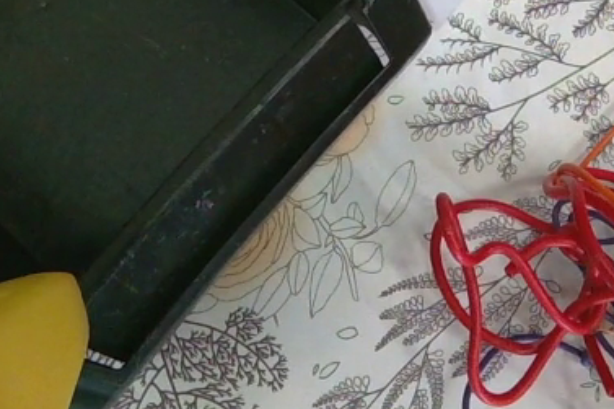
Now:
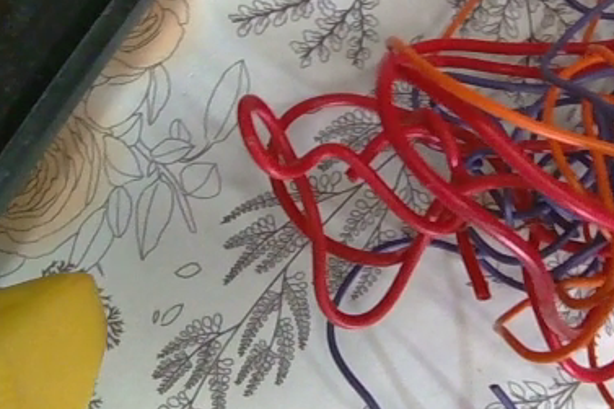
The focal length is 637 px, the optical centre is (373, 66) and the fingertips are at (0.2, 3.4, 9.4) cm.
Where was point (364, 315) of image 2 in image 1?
[502, 395]
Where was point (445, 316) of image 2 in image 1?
out of view
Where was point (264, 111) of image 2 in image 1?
[451, 208]
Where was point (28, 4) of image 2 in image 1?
[295, 100]
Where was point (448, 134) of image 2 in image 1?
[598, 248]
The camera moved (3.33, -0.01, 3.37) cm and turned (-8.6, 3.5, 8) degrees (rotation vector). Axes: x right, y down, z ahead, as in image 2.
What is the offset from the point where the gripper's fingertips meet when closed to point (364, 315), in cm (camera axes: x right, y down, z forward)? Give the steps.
Match in image 1: (502, 395)
Lens distortion: small
Corrected for the turn = (502, 395) rotated by (8.6, -3.5, -8) degrees = (490, 262)
Disparity in x = 490 - 364 = 126 px
Pixels from centre = 490 - 373 = 117 px
Depth = (focal length × move right - pixels from centre × move ahead) / disparity = (637 × 3.33 - 117 × 3.37) / 126 = (2121.21 - 394.29) / 126 = 1726.92 / 126 = 13.7 cm
Right of the camera = (x - centre x) × depth / focal length = (364 - 373) × 13.7 / 637 = -0.2 cm
Down from the camera = (y - centre y) × depth / focal length = (315 - 66) × 13.7 / 637 = 5.4 cm
Offset = (right, down, depth) - fingertips = (-0.2, 5.4, 13.7) - (0.2, 3.4, 9.4) = (-0.4, 2.0, 4.3) cm
Between the fingers? no
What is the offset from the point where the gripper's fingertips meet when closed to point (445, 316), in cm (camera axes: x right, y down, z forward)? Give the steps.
Match in image 1: out of view, so can't triangulate
Estimated depth ≈ 15.2 cm
Right of the camera = (x - centre x) × depth / focal length = (445 - 373) × 15.2 / 637 = 1.7 cm
Down from the camera = (y - centre y) × depth / focal length = (316 - 66) × 15.2 / 637 = 6.0 cm
Offset = (right, down, depth) - fingertips = (1.7, 6.0, 15.2) - (0.2, 3.4, 9.4) = (1.5, 2.6, 5.8) cm
Between the fingers? no
